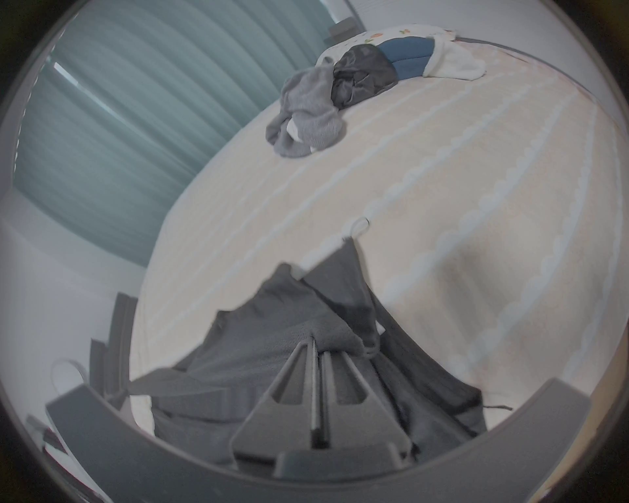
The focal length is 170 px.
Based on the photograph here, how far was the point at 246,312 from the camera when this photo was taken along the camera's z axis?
182 millimetres

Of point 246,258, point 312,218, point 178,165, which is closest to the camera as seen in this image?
point 312,218

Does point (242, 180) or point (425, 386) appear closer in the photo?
point (425, 386)

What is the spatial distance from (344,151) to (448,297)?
9.28 inches

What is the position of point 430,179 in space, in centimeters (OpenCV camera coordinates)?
(12.2, -7.5, 14.7)

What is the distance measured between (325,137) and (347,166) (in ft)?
0.249

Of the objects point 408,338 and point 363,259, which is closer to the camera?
point 408,338

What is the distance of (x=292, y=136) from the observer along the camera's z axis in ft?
0.963

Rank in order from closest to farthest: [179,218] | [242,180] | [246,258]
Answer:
[246,258]
[242,180]
[179,218]

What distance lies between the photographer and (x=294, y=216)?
227 millimetres

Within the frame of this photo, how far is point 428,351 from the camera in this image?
0.319ft

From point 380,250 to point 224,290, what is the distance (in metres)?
0.231

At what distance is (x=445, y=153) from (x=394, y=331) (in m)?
0.198

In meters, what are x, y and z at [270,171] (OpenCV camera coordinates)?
(-0.092, -0.168, 0.329)

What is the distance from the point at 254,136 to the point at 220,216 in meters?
0.424

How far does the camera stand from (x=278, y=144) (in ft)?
1.026

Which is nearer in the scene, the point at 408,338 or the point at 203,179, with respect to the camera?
the point at 408,338

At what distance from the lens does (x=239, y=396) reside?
14.3cm

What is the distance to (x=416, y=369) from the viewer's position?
0.089 meters

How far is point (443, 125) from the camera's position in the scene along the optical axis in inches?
6.32

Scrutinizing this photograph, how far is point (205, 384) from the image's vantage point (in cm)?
17.1

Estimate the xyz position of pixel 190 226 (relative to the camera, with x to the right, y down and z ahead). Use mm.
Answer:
(-421, -86, 499)

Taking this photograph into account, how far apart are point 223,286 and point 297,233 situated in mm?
152
